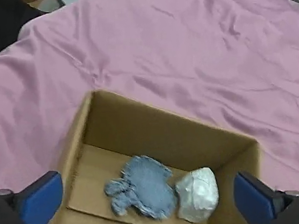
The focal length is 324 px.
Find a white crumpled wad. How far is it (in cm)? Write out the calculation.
Pixel: (198, 194)
Opposite edges: (178, 198), (218, 193)
Size in the image = sqrt((218 - 178)^2 + (198 - 193)^2) = 40 px
True size: about 3.7 cm
Distance = focal length * true size / size in the image = 324 * 3.7 / 40 = 30.0 cm
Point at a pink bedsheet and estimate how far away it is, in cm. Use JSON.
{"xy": [196, 53], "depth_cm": 42.3}
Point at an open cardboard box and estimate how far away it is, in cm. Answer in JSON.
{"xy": [109, 122], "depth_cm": 28.0}
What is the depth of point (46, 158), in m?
0.292
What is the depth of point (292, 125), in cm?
40.4
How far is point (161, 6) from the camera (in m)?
0.449
